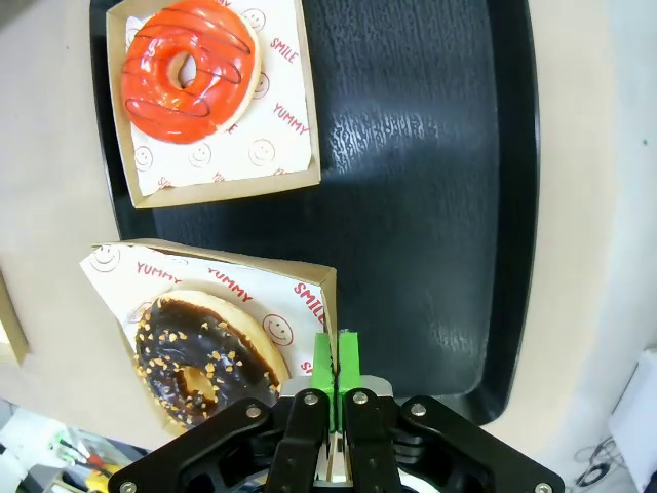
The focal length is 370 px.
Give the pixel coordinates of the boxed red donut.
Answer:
[187,70]

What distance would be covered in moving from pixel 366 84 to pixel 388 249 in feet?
0.36

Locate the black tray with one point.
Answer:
(411, 154)

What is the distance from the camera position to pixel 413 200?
0.24 meters

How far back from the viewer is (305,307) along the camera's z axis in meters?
0.15

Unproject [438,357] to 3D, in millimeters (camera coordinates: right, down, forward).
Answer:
(87, 82, 281)

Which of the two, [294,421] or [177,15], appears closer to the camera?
[294,421]

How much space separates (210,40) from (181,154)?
7.9cm

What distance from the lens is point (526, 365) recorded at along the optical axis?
27.8 cm

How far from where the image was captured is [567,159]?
216 mm

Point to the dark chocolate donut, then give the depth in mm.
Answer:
(200, 354), 149 mm

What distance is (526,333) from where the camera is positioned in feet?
0.88

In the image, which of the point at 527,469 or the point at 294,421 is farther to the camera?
the point at 294,421

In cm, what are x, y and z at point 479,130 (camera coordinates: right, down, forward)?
(9.6, -7.9, 21.5)

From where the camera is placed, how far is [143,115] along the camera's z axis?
199 mm

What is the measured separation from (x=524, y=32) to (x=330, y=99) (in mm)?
128

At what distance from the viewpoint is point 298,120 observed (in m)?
0.22

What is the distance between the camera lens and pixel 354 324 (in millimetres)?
278

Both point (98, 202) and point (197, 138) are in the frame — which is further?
point (98, 202)

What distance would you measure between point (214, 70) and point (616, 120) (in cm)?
27.1
